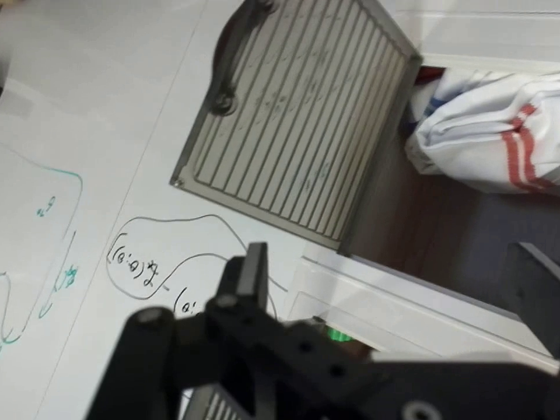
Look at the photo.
- Would you say the point at (476,212) sits under 1 m away from the camera?
= Yes
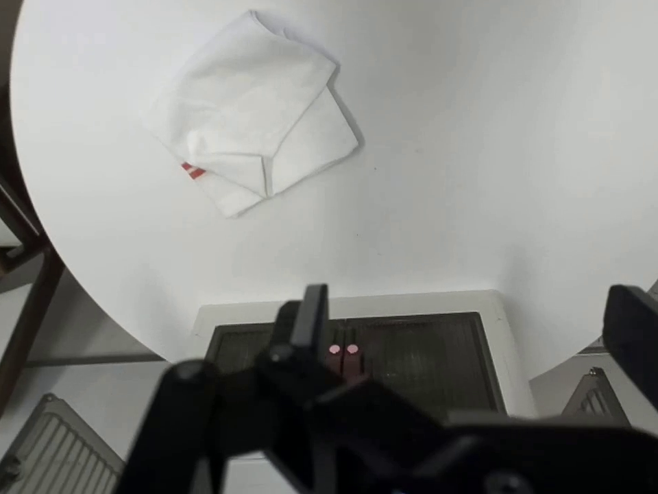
- Would you say the folded cloth at pixel (252,103) sits under 0.3 m away from the camera?
= No
